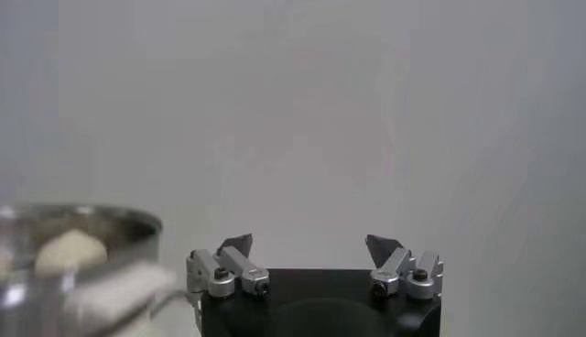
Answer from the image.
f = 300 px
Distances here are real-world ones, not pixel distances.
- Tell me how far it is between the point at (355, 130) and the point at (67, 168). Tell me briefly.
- Somewhere around 26.2 in.
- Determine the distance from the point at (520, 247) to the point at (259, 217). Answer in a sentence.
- It comes to 16.6 in.
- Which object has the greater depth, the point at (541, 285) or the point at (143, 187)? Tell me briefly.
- The point at (143, 187), I'd say.
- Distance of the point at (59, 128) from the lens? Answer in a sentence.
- The depth is 27.6 in.
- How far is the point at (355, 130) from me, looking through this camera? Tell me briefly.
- About 20.0 in from the camera.
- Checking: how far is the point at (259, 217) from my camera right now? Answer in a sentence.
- That's 22.5 in.
